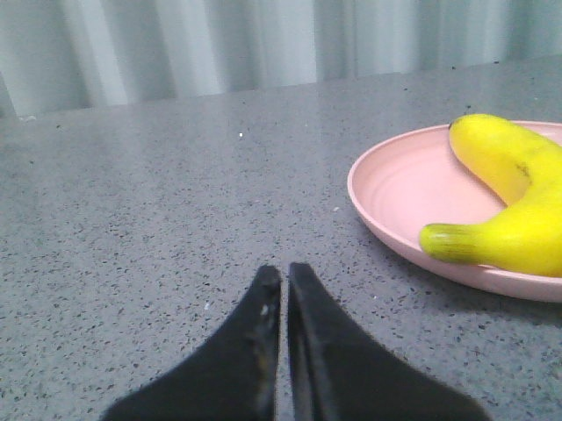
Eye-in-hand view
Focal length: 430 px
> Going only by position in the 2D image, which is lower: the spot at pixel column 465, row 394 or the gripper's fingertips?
The spot at pixel column 465, row 394.
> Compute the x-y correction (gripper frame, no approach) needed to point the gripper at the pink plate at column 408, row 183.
Right: 9.6 centimetres and down: 3.3 centimetres.
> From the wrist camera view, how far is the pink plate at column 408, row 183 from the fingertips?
22.5 centimetres.
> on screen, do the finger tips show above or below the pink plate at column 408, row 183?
Below.
